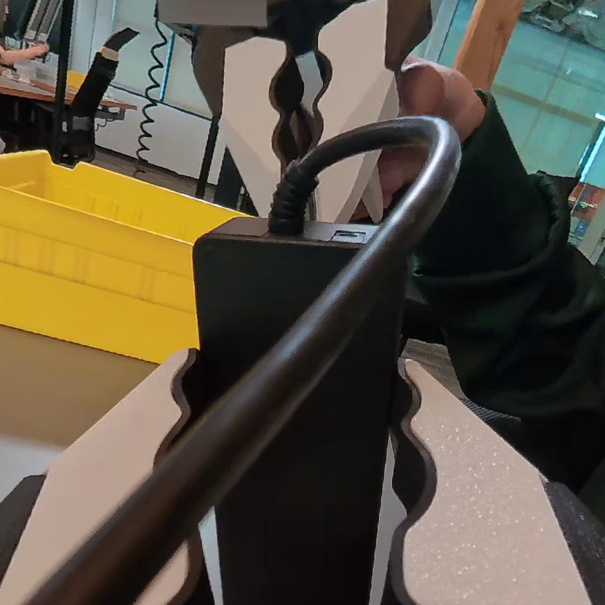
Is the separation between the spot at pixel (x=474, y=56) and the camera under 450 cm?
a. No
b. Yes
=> b
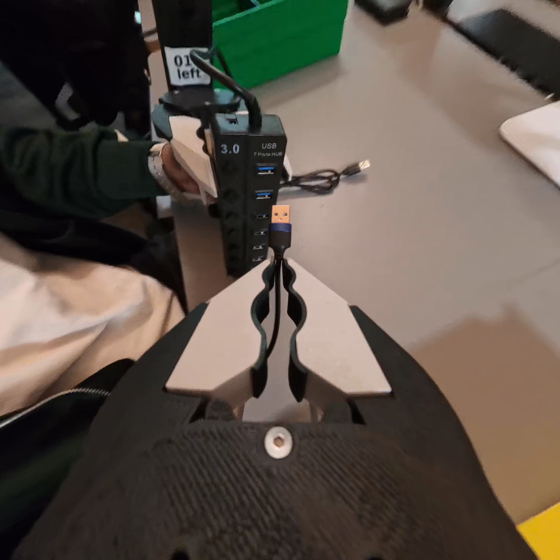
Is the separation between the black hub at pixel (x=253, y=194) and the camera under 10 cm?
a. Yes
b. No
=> b
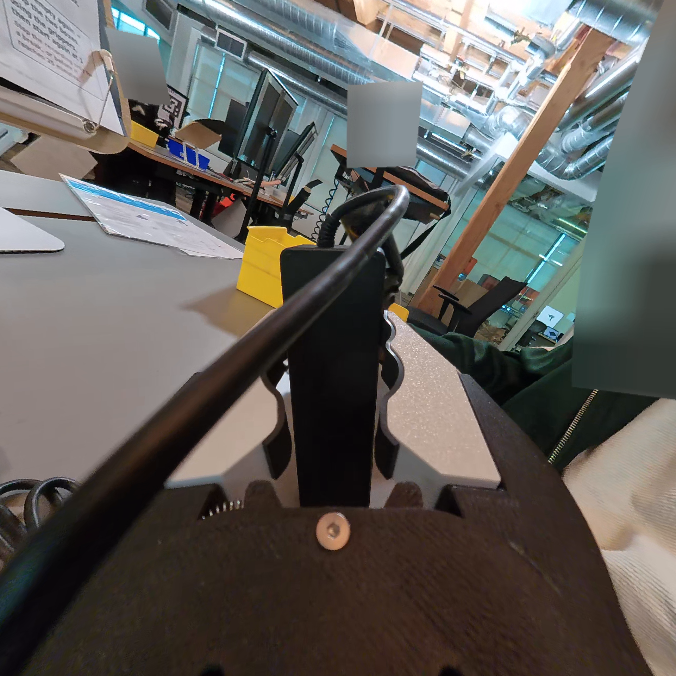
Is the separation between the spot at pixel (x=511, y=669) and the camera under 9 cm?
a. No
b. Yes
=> b
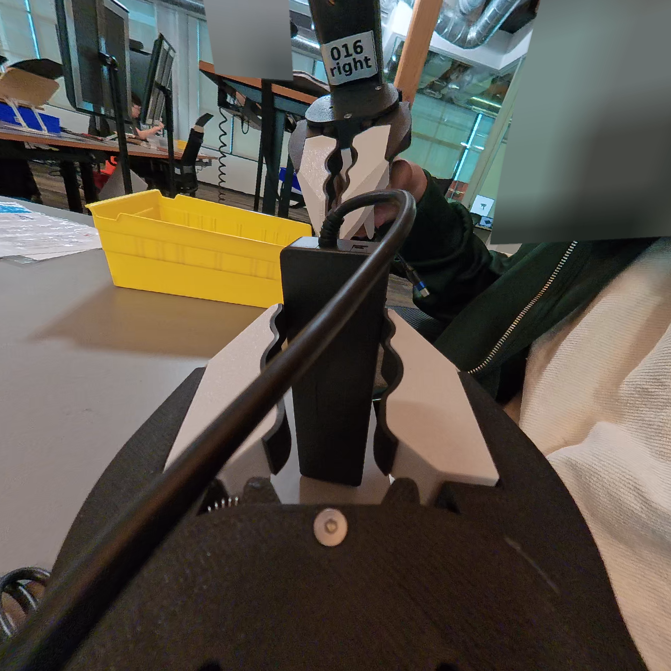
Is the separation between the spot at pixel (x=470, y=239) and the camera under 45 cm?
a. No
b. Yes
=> b
